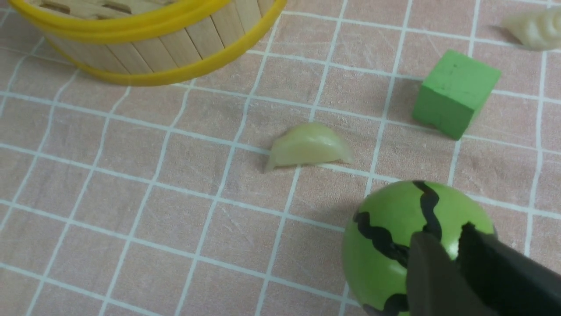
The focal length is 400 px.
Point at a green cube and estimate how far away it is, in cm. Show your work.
Location: (460, 81)
Edges: (426, 77), (481, 108)
Apparent size = sqrt((481 - 426)^2 + (108 - 77)^2) = 63 px
Actual size: about 3.6 cm
Distance from the camera = focal length * actual size / apparent size = 400 * 3.6 / 63 = 22.9 cm
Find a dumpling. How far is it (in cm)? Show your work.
Location: (310, 145)
Edges: (271, 149), (345, 141)
Apparent size = sqrt((345 - 271)^2 + (149 - 141)^2) = 74 px
Actual size: about 4.9 cm
Distance from the camera = focal length * actual size / apparent size = 400 * 4.9 / 74 = 26.5 cm
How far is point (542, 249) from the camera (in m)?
0.234
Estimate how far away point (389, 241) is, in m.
0.176
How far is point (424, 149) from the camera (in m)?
0.263
